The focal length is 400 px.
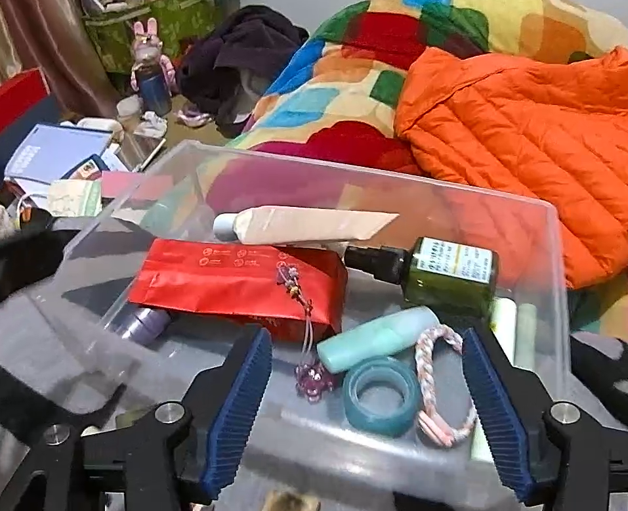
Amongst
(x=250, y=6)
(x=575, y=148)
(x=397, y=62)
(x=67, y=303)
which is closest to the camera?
(x=67, y=303)

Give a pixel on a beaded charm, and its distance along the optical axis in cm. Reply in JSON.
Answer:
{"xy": [306, 324], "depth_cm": 21.8}

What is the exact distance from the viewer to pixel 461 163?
41.2 centimetres

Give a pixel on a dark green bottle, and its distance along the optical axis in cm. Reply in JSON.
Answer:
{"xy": [446, 274], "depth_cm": 21.9}

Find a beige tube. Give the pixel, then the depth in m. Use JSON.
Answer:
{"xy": [306, 223], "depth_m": 0.244}

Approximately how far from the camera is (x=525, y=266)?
0.222 m

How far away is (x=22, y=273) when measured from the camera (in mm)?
99

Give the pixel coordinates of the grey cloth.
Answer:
(10,350)

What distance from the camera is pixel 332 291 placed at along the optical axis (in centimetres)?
23.3

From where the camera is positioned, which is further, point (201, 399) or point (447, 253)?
point (447, 253)

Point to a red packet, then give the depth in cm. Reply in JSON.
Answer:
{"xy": [214, 281], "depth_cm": 23.9}

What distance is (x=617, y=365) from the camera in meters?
0.185

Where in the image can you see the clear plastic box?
[551, 271]

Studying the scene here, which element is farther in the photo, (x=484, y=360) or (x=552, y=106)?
(x=552, y=106)

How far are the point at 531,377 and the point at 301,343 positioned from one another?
0.545 ft

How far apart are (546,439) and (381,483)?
0.425 ft

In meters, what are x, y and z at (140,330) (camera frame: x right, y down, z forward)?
(-0.106, 0.046, 0.229)

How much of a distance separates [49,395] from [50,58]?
5.871 ft

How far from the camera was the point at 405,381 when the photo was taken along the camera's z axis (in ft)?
0.646

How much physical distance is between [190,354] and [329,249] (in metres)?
0.109

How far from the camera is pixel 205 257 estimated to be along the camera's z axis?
252 mm

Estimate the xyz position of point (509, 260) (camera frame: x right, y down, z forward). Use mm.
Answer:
(121, 4, 232)

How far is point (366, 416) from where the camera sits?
18.5 cm
